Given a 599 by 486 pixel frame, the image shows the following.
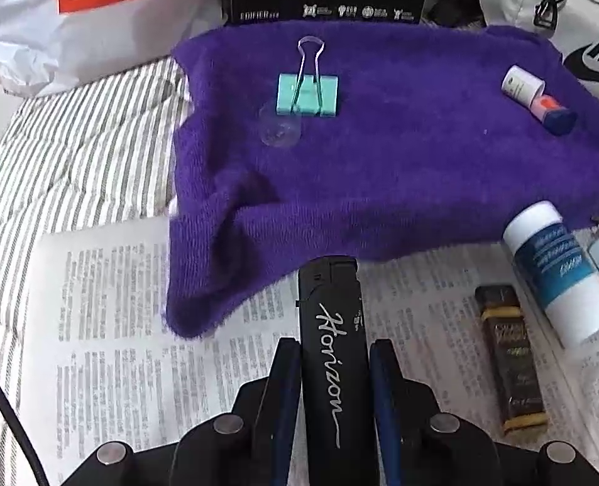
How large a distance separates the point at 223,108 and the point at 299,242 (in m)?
0.110

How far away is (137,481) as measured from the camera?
2.51 inches

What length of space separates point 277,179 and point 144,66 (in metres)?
0.213

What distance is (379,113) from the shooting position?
0.264 metres

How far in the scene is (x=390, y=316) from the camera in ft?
0.587

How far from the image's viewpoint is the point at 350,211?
170 millimetres

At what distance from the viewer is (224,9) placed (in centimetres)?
35.0

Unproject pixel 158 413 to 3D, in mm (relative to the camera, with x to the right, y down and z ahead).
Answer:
(-63, 73, 148)

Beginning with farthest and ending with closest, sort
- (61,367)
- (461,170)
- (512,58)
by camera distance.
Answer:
(512,58)
(461,170)
(61,367)

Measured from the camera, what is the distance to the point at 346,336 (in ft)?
0.392

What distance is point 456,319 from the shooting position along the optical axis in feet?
0.581

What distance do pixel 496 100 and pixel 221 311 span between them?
0.923 ft

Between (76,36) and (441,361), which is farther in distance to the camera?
(76,36)

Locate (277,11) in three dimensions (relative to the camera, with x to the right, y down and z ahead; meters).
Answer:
(-0.028, -0.240, 0.349)

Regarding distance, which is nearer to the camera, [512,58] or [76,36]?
[76,36]

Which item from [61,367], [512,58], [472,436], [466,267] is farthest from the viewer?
[512,58]

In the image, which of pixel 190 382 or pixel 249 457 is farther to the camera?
pixel 190 382

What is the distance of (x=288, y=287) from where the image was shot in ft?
0.616

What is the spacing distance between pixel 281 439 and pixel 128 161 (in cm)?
22.3

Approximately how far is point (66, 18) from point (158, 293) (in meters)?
0.245

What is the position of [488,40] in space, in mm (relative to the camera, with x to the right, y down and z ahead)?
(178, -200, 305)

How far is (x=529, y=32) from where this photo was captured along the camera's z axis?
305 millimetres

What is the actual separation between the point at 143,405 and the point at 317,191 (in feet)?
0.476
